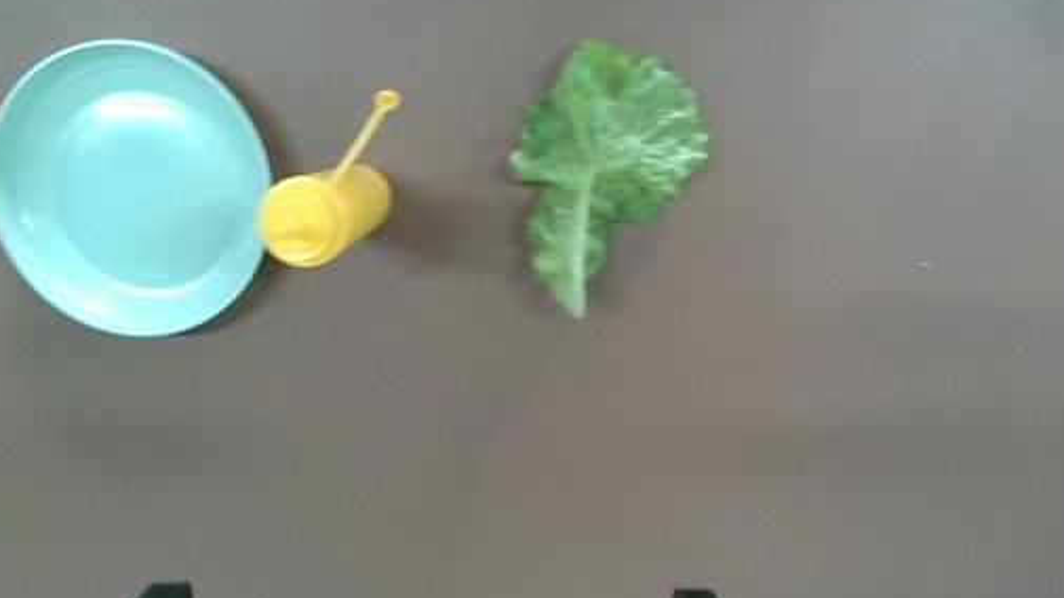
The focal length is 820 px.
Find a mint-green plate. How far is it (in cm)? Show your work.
Location: (125, 186)
Opposite edges: (127, 41), (127, 335)
Span in pixels = 335 - 41 = 294 px
Actual span ≈ 20.0 cm
Depth = focal length · actual span / span in pixels = 820 · 20.0 / 294 = 55.8 cm
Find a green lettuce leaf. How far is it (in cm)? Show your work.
Location: (605, 167)
Opposite edges: (529, 242), (667, 70)
Span in pixels = √((667 - 529)² + (242 - 70)²) = 221 px
Actual span ≈ 14.2 cm
Depth = focal length · actual span / span in pixels = 820 · 14.2 / 221 = 52.7 cm
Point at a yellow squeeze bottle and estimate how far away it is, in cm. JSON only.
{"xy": [325, 211], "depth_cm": 41.6}
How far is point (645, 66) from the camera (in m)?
0.521
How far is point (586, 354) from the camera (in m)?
0.577
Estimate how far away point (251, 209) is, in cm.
55.7
